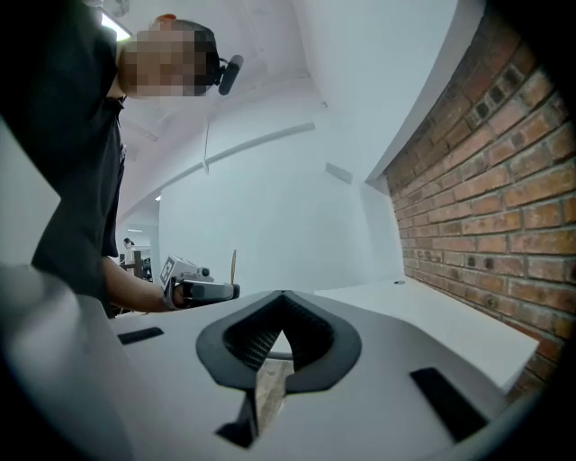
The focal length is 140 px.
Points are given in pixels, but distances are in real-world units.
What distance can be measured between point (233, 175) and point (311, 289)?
4.205 ft

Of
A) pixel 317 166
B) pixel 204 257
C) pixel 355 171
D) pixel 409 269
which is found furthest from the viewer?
pixel 204 257

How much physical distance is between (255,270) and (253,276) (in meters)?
0.060

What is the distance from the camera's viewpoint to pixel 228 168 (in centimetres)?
131.4

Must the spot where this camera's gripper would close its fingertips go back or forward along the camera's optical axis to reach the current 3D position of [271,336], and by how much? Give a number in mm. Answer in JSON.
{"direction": "back", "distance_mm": 19}

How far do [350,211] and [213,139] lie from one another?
5.838 feet

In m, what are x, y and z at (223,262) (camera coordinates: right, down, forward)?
(-0.612, 0.335, 1.203)

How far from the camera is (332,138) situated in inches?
36.77

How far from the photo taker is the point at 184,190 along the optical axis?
4.915ft

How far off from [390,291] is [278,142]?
1448mm

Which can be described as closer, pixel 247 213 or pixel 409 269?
pixel 409 269

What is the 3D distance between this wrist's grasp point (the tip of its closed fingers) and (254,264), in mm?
1074

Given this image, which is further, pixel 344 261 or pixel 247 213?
pixel 247 213

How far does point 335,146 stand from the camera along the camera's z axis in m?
0.921

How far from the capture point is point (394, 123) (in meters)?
0.355

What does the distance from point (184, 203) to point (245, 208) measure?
978 millimetres

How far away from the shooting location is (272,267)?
41.83 inches

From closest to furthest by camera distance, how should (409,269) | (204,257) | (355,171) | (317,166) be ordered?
(409,269)
(355,171)
(317,166)
(204,257)

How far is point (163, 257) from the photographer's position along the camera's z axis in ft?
4.995

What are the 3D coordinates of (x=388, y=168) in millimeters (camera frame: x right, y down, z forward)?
(639, -372, 707)

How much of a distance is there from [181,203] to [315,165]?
168.0 centimetres

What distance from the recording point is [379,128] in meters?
0.462

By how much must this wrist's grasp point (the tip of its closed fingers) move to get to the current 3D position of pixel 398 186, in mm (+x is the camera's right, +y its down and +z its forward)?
(659, -293, 547)

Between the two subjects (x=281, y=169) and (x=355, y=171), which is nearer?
(x=355, y=171)

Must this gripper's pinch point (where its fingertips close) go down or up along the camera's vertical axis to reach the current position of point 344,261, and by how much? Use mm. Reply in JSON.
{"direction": "down", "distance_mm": 192}

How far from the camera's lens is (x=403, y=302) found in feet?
1.427

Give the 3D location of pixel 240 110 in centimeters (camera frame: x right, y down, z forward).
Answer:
(-60.2, -150.1, 136.6)
